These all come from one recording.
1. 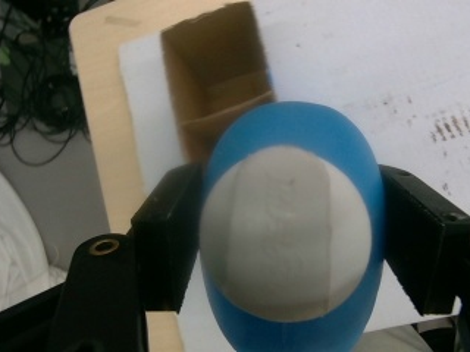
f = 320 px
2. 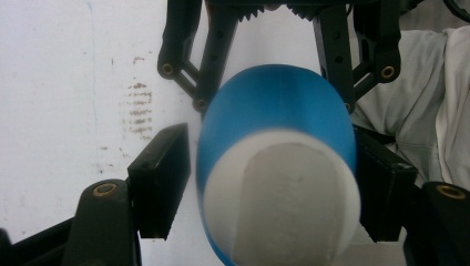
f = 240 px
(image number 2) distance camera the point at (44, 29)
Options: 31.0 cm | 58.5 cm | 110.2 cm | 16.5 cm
31.0 cm
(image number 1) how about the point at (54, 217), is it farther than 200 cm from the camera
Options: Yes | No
No
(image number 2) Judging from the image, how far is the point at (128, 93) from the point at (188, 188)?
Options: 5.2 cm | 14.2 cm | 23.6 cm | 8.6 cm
14.2 cm
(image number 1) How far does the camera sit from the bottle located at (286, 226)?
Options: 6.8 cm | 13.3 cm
6.8 cm
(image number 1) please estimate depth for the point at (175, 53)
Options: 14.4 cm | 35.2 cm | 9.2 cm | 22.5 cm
35.2 cm
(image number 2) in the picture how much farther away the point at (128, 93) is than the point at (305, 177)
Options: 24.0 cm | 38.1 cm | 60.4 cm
24.0 cm
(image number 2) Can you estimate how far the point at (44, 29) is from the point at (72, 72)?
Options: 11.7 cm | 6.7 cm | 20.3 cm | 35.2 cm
6.7 cm
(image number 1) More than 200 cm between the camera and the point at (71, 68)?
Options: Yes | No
No
